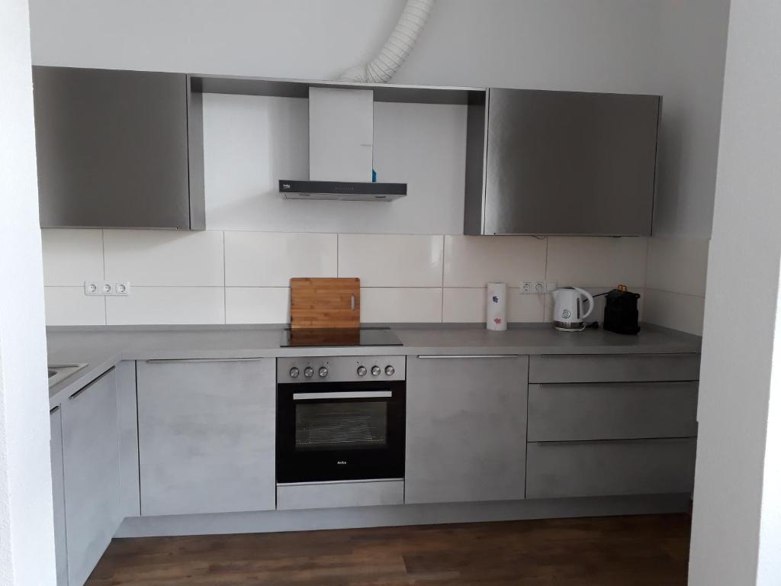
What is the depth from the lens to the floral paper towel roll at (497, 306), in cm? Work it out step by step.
Opposite edges: (496, 282), (496, 331)
Real span across the line of sight ≈ 25.9 cm
Span in pixels = 331 - 282 = 49 px
Focal length ≈ 590 px
Distance = focal length · real span / span in pixels = 590 · 25.9 / 49 = 311.9 cm
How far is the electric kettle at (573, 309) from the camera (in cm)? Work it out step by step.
Opposite edges: (573, 287), (573, 331)
Real span across the line of sight ≈ 23.6 cm
Span in pixels = 331 - 287 = 44 px
Distance = focal length · real span / span in pixels = 590 · 23.6 / 44 = 316.5 cm
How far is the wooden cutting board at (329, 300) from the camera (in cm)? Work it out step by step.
Opposite edges: (289, 303), (360, 303)
Real span across the line of sight ≈ 37.2 cm
Span in pixels = 360 - 289 = 71 px
Distance = focal length · real span / span in pixels = 590 · 37.2 / 71 = 309.1 cm
